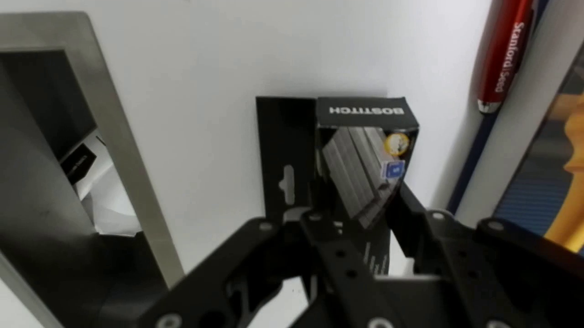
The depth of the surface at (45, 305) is 0.309 m.
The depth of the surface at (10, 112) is 0.276 m.
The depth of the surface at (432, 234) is 0.111 m.
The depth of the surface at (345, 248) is 0.099 m.
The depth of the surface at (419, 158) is 0.199 m.
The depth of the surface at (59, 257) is 0.328 m.
